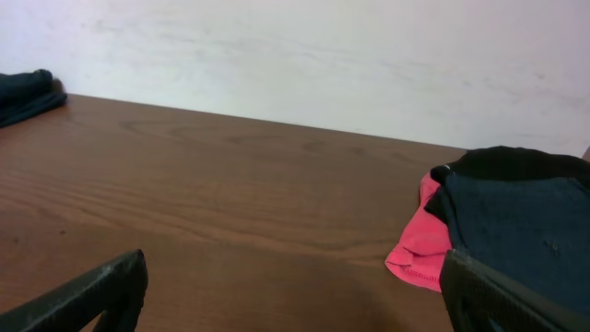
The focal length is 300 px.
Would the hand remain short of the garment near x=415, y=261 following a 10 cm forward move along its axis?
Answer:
Yes.
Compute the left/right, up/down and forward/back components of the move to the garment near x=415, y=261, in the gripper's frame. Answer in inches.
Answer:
5.1 right, then 6.1 down, then 6.9 forward
